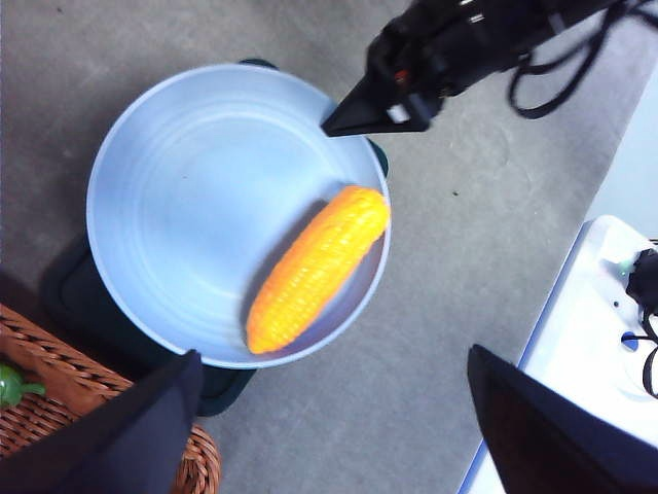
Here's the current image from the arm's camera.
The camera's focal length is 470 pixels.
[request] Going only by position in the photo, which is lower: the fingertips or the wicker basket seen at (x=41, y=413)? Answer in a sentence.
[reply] In the photo, the wicker basket seen at (x=41, y=413) appears lower than the fingertips.
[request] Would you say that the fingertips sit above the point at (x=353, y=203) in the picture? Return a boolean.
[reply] False.
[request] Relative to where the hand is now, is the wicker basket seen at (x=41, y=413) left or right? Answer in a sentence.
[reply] The wicker basket seen at (x=41, y=413) lies to the gripper's left.
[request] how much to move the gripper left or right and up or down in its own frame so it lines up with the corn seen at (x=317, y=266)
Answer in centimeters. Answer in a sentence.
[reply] In the gripper frame, pointing the fingers straight at the corn seen at (x=317, y=266) calls for a shift of 1.5 cm left and 6.1 cm down.
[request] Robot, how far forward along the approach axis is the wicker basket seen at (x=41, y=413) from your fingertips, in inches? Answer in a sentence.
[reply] Depth-wise, along the approach, the wicker basket seen at (x=41, y=413) lies in front of the fingers by 6.1 in.
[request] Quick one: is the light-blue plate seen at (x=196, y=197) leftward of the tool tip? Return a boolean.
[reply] True
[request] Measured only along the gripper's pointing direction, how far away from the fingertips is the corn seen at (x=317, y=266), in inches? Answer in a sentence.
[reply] The axial distance from the jaws to the corn seen at (x=317, y=266) is 8.2 in.
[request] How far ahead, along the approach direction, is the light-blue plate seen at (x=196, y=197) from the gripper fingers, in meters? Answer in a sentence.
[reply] In the gripper's forward direction, the gap from the tips to the light-blue plate seen at (x=196, y=197) measures 0.252 m.
